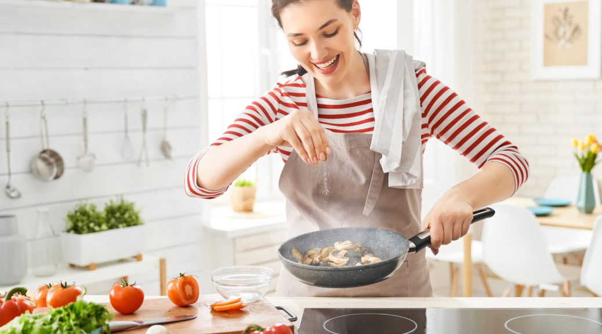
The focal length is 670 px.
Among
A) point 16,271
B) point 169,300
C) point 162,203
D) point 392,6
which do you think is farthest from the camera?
point 392,6

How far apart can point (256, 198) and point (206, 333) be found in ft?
8.97

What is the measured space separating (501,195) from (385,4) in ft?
9.41

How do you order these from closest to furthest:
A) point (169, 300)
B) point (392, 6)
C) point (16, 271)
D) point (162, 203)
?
point (169, 300)
point (16, 271)
point (162, 203)
point (392, 6)

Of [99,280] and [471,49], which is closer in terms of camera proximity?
[99,280]

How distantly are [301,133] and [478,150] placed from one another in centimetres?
54

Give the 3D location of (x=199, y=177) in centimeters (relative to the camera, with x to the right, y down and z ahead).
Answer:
(-25, 3, 164)

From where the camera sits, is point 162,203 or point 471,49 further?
point 471,49

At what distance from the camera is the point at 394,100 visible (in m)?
1.69

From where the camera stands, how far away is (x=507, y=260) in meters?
3.52

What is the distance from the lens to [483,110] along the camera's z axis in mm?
4918

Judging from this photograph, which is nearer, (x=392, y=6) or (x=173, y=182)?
(x=173, y=182)

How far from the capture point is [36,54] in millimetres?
2721

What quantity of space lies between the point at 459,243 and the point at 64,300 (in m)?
3.19

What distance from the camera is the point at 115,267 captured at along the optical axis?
2.76 metres

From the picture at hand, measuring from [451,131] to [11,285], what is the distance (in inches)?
68.0

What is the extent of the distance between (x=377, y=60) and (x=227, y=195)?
2.24m

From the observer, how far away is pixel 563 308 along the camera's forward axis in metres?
1.45

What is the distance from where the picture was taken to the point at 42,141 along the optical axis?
9.00ft

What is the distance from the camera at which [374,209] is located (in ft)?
5.64

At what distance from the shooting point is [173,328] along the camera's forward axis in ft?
4.17

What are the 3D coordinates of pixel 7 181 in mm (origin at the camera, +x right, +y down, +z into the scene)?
(-1164, 56, 2658)

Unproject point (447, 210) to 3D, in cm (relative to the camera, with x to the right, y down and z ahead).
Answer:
(32, 9, 145)
